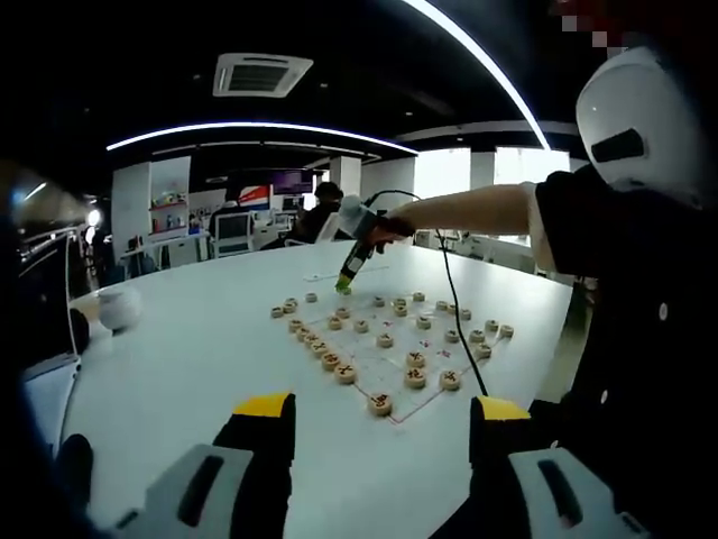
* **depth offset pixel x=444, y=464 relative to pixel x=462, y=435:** -30 millimetres
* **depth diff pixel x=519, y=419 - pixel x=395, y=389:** -184 millimetres
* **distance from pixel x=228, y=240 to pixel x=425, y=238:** 3531 millimetres
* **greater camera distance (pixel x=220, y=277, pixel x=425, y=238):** Pixel x=425, y=238
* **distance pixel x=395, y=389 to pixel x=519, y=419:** 197 millimetres
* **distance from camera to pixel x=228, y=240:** 2307 millimetres
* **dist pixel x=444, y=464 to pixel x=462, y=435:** 41 millimetres
